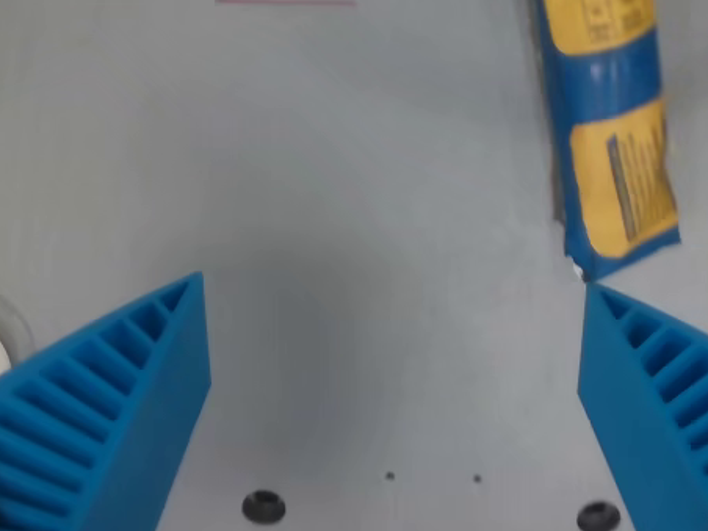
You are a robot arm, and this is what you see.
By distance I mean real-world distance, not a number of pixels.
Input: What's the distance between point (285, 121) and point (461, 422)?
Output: roughly 0.139 metres
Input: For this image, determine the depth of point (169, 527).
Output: Looks like 0.404 metres.
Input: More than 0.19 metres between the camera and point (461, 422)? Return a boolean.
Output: true
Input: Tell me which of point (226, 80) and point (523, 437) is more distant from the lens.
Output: Farther: point (523, 437)
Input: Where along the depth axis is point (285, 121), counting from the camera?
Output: It's 0.333 metres away.
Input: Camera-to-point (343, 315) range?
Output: Roughly 0.362 metres from the viewpoint.
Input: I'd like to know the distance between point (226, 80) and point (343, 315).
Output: Around 0.097 metres.
